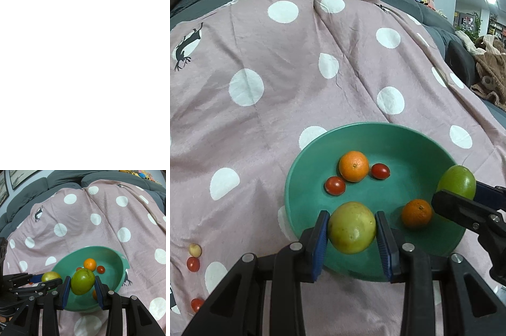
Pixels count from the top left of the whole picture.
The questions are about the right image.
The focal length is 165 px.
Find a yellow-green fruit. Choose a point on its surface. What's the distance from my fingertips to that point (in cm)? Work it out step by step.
Where the fingertips would meet: at (352, 218), depth ≈ 13.1 cm
Yellow-green fruit: at (351, 227), depth ≈ 9.6 cm
Forward = object depth − fingertip depth = 9.6 − 13.1 = -3.5 cm
Right of the fingertips ≈ -0.1 cm
Down from the fingertips ≈ -0.3 cm
Straight-line distance = √(forward² + right² + down²) = √((-3.5)² + (-0.1)² + (-0.3)²) = 3.5 cm
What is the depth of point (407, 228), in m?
0.205
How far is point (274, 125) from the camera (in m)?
0.288
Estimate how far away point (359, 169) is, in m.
0.238
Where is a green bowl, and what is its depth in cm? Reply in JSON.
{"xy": [305, 171], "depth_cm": 20.3}
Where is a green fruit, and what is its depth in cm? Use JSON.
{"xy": [458, 181], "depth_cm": 10.5}
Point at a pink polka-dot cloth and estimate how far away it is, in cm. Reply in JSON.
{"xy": [273, 120], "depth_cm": 28.5}
